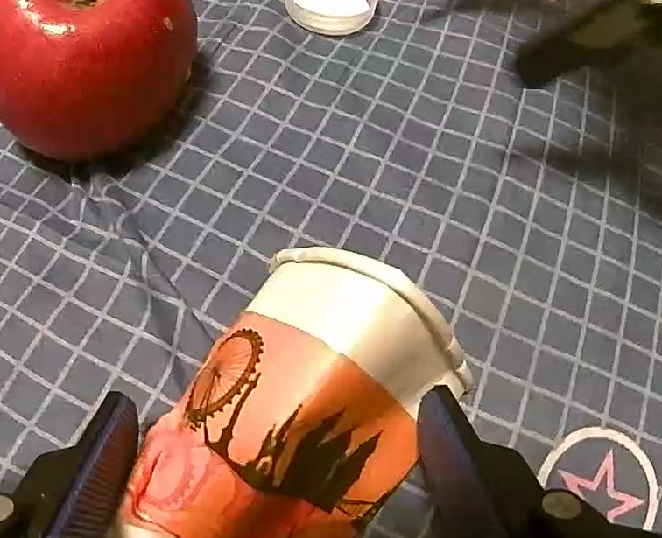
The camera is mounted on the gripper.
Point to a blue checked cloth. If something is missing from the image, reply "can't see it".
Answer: (538, 236)
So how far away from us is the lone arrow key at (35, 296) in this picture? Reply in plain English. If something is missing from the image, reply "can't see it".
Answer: can't see it
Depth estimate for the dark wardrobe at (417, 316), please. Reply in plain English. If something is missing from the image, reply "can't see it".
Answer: can't see it
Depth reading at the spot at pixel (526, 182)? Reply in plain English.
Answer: The camera sees the spot at pixel (526, 182) at a depth of 17.0 cm.
